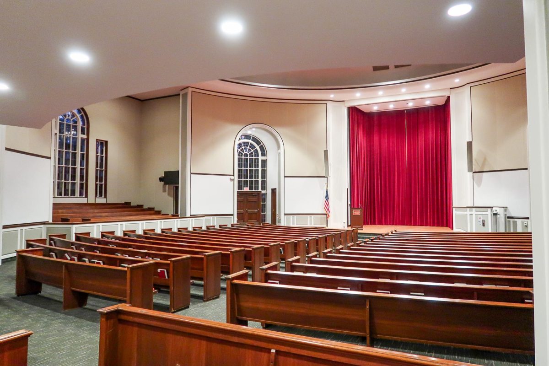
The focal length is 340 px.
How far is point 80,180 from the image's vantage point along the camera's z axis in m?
11.7

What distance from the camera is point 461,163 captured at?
39.0 ft

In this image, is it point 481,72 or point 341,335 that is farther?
point 481,72

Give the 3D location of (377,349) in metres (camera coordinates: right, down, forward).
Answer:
(0.42, 0.67, 1.38)

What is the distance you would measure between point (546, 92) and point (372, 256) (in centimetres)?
322

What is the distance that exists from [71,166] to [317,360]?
1228cm

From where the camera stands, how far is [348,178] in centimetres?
1382

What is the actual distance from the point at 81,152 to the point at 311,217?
8.66 meters

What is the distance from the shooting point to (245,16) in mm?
3203

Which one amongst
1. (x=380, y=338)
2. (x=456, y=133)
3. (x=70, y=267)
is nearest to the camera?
(x=380, y=338)

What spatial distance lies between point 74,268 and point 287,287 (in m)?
2.65

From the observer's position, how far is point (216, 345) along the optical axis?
168 cm

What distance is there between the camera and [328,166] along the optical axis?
44.4ft

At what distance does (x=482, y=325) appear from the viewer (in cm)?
206

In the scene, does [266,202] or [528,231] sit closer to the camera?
[528,231]

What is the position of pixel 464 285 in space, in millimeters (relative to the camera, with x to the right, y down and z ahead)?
(1376, 742, 2465)

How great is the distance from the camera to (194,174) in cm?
1205

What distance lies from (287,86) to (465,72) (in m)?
5.93

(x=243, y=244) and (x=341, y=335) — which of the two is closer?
(x=341, y=335)

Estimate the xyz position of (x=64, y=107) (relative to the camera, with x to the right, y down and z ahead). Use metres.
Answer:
(-3.79, -1.36, 6.14)

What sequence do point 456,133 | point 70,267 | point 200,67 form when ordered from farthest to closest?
point 456,133
point 200,67
point 70,267

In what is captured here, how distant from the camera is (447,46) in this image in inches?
161

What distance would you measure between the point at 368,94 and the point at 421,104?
2293 millimetres
